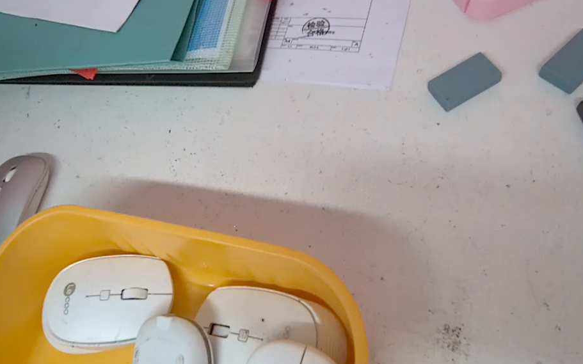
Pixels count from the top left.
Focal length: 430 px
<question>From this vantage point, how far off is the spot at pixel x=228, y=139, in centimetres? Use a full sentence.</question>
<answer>The range from the camera to the spot at pixel x=228, y=139 is 36.3 centimeters.</answer>
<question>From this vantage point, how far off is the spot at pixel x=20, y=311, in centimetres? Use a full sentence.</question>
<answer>The range from the camera to the spot at pixel x=20, y=311 is 29.6 centimeters.</answer>
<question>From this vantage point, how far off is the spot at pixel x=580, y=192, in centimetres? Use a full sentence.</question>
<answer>The range from the camera to the spot at pixel x=580, y=192 is 28.7 centimeters.</answer>
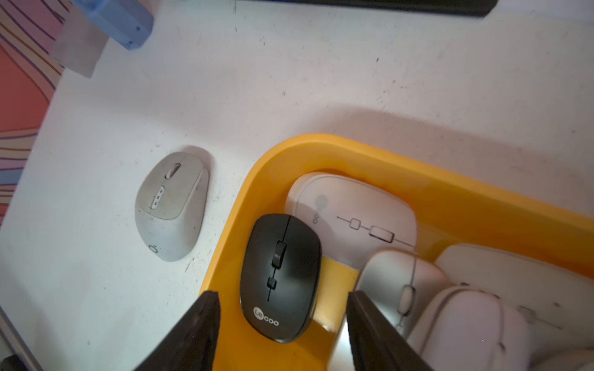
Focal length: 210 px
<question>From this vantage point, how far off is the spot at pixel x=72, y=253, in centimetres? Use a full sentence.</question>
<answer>The range from the camera to the spot at pixel x=72, y=253 is 28.4 centimeters.</answer>
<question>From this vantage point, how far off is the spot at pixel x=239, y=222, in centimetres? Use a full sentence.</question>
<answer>The range from the camera to the spot at pixel x=239, y=222 is 15.0 centimeters.</answer>
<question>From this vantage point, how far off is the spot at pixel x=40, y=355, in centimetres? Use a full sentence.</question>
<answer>The range from the camera to the spot at pixel x=40, y=355 is 27.2 centimeters.</answer>
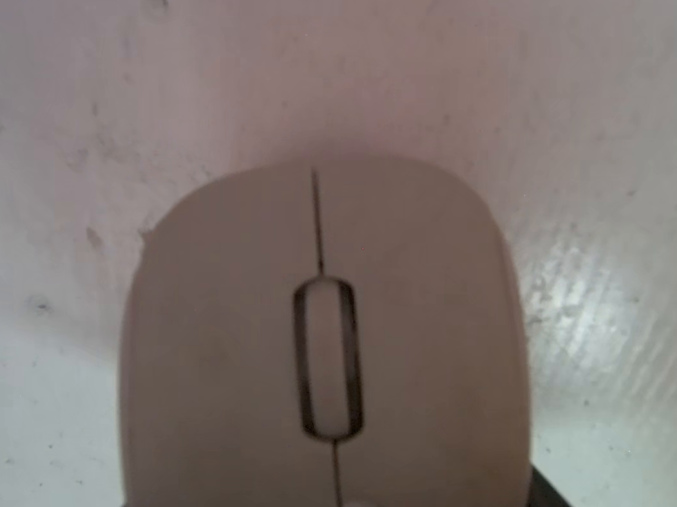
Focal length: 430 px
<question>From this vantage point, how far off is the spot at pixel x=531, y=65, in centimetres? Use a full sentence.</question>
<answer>The range from the camera to the spot at pixel x=531, y=65 is 6.5 centimeters.</answer>
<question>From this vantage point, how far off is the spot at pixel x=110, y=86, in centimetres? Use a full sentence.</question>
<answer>The range from the camera to the spot at pixel x=110, y=86 is 7.6 centimeters.</answer>
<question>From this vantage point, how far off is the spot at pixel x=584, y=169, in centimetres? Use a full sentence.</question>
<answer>The range from the camera to the spot at pixel x=584, y=169 is 7.2 centimeters.</answer>
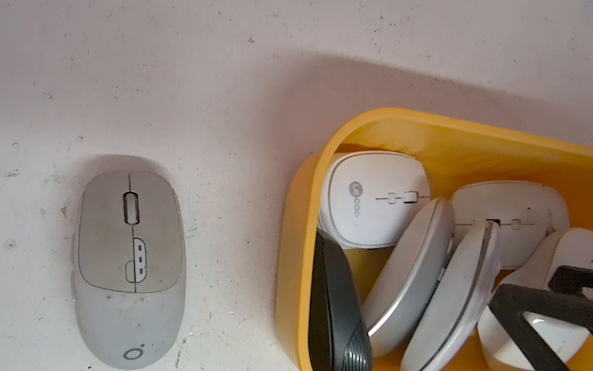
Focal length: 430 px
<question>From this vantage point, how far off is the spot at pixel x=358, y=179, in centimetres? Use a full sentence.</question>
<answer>The range from the camera to the spot at pixel x=358, y=179 is 28.1 centimeters.</answer>
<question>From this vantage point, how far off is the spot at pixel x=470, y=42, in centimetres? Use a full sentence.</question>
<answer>The range from the camera to the spot at pixel x=470, y=42 is 36.3 centimeters.</answer>
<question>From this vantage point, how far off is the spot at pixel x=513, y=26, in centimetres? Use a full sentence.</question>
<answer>The range from the camera to the spot at pixel x=513, y=26 is 38.1 centimeters.</answer>
